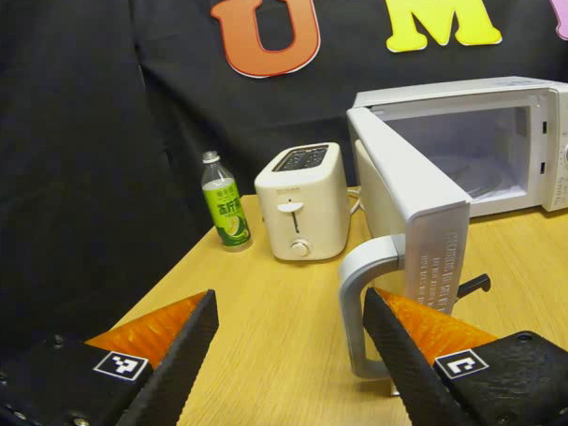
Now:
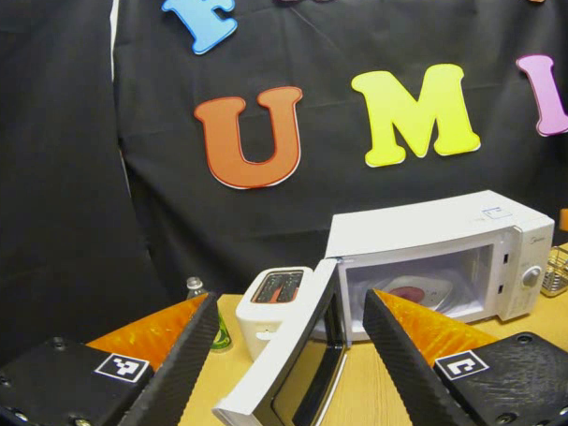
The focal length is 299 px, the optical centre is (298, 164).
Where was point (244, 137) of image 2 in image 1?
[262, 28]
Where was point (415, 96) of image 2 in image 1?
out of view
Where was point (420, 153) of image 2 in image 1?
[442, 41]
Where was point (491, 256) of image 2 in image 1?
[528, 123]
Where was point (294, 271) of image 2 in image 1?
[318, 147]
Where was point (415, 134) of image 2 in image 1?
[435, 23]
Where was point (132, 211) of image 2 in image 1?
[150, 116]
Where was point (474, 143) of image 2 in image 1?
[496, 37]
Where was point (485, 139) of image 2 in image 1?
[505, 34]
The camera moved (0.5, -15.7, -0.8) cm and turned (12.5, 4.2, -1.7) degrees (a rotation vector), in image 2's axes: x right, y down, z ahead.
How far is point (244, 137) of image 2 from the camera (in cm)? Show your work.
Same point in image 1: (262, 28)
Lens distortion: too large to triangulate
Estimated depth ~ 78.8 cm
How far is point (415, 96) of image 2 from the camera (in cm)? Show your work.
Same point in image 1: out of view, so can't triangulate
Estimated depth ~ 76.2 cm
